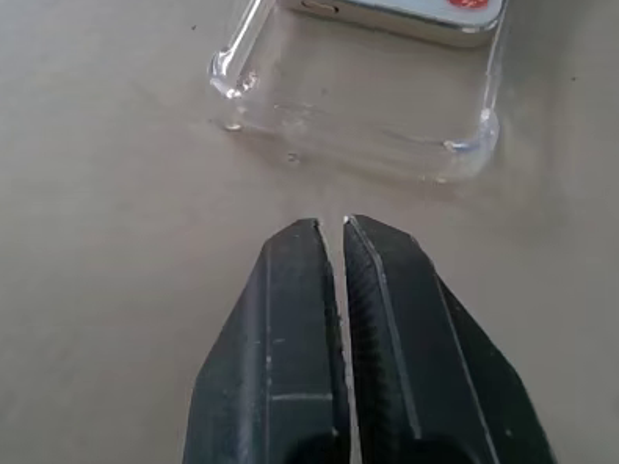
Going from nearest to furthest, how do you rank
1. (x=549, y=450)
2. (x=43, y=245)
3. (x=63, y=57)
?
(x=549, y=450) → (x=43, y=245) → (x=63, y=57)

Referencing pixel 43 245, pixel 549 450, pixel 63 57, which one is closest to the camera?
pixel 549 450

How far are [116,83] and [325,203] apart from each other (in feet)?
0.19

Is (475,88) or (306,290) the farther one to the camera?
(475,88)

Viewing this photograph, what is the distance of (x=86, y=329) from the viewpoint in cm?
11.1

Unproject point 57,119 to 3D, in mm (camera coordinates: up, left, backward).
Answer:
(26, 59, -139)

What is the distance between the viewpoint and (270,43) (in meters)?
0.14

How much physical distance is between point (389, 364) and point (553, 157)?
0.319 ft

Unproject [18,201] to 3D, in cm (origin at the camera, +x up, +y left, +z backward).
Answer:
(0.6, 6.1, -12.5)

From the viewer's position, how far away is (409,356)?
0.07m

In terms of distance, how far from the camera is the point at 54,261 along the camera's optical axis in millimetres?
118

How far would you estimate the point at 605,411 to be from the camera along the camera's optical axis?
11.2 cm

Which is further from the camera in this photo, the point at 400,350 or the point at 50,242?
the point at 50,242

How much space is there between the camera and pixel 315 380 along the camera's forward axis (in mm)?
62

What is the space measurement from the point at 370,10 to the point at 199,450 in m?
0.11

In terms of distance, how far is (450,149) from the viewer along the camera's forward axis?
0.14 m

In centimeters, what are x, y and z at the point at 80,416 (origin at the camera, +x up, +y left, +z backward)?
(-3.1, 3.8, -10.2)

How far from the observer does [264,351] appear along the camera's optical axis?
6.5 cm

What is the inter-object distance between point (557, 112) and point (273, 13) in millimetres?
73

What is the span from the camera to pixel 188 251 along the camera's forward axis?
12.4cm

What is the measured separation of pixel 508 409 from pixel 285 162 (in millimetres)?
80

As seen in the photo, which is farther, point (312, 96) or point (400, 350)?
point (312, 96)
